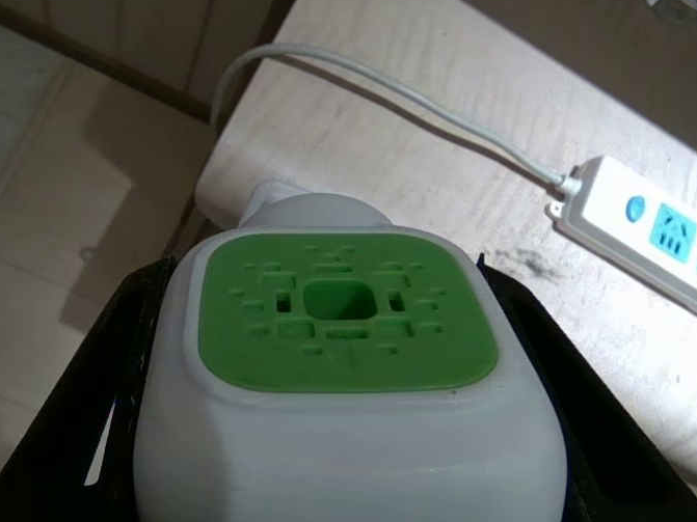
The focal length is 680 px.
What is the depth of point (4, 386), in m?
1.070
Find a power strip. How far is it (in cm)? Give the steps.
Position in the image: (631, 223)
Endpoints: (646, 282), (691, 209)
Span in pixels = √((691 - 646)² + (282 - 209)²) = 86 px
Physical span ≈ 5.6 cm
Depth = focal length × physical span / span in pixels = 680 × 5.6 / 86 = 44.3 cm
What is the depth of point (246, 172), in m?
0.412
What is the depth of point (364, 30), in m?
0.445
